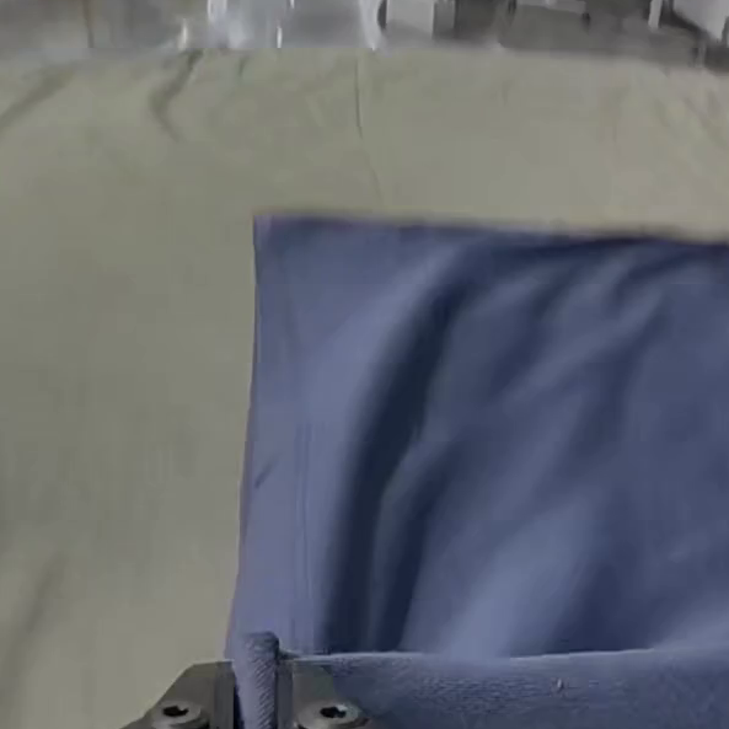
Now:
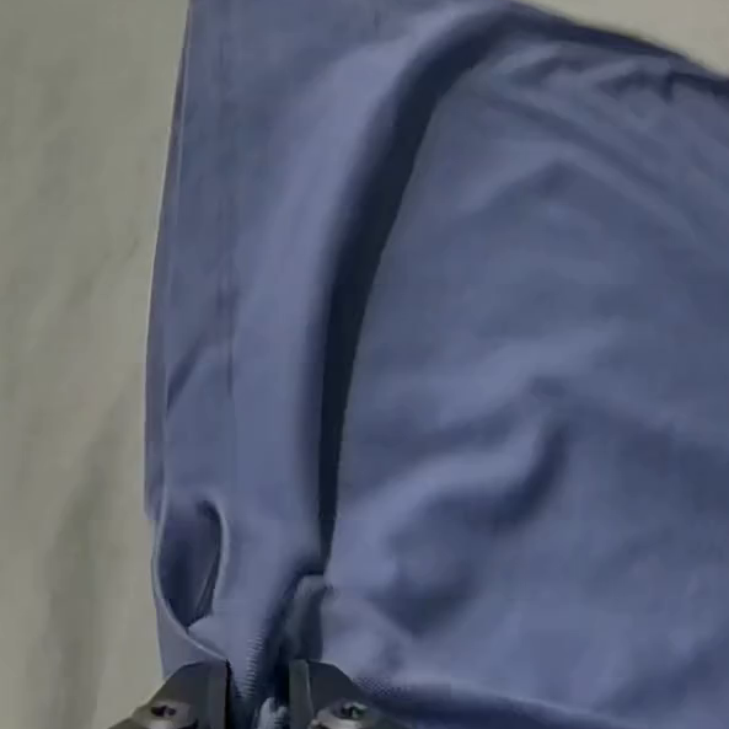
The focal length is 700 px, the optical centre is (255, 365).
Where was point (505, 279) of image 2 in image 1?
[582, 546]
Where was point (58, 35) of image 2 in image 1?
[166, 384]
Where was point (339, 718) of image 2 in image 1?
on the gripper
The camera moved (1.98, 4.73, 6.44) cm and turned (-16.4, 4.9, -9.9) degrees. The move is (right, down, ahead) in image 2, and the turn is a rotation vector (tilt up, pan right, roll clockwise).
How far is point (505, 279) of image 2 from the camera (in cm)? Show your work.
In image 1: (582, 546)
Lens distortion: too large to triangulate
Depth by eye ≈ 23.7 cm
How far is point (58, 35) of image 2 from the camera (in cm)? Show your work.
In image 1: (166, 384)
Lens distortion: too large to triangulate
Depth by eye ≈ 29.6 cm
